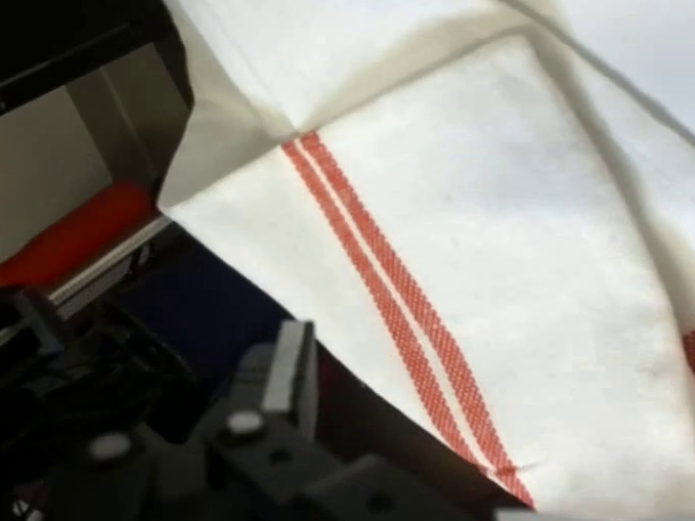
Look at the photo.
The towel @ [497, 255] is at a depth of 0.221 meters.
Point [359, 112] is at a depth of 0.221 meters.
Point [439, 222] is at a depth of 0.224 meters.
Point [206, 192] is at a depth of 0.253 meters.
